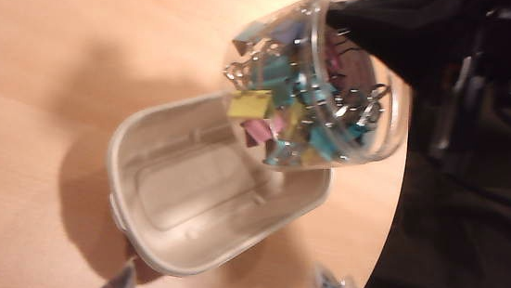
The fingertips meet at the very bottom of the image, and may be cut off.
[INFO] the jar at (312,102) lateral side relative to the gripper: Right.
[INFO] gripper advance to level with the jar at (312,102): 12.0 cm.
